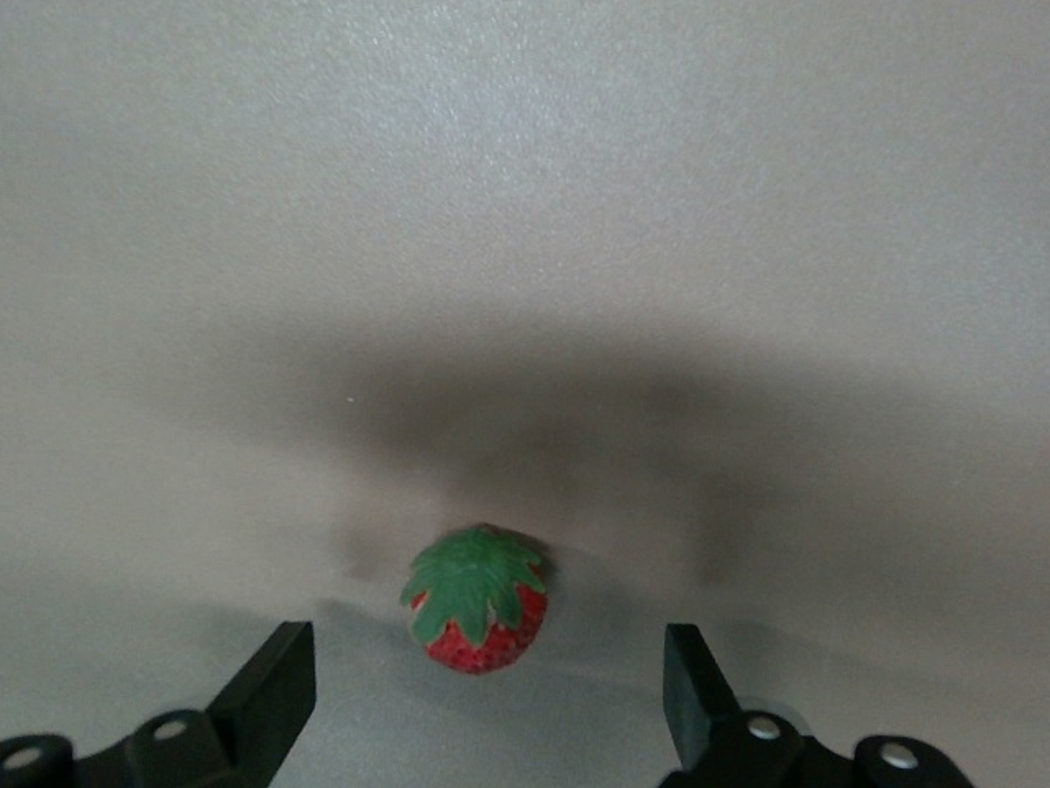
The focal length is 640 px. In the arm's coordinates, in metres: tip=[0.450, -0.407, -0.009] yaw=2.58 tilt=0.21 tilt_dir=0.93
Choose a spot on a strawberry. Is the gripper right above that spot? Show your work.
Strawberry: at (476, 591)
Where the gripper would land: (490, 641)
Offset right in the image ≈ -0.001 m
Offset up in the image ≈ 0.028 m
Image right, in the arm's axes = (cos(yaw), sin(yaw)) = (cos(2.58), sin(2.58)) = (-0.846, 0.533)
Image up, in the arm's axes = (-sin(yaw), cos(yaw)) = (-0.533, -0.846)
Move = offset right × image right + offset up × image up = -0.001 × (-0.846, 0.533) + 0.028 × (-0.533, -0.846) = (-0.014, -0.024) m
New position = tip + move = (0.450, -0.407) + (-0.014, -0.024) = (0.436, -0.431) m
Length of the move = √((-0.014)² + (-0.024)²) = 0.028 m
Lined up (within 0.02 m)? 0.028 ≥ 0.02, so no
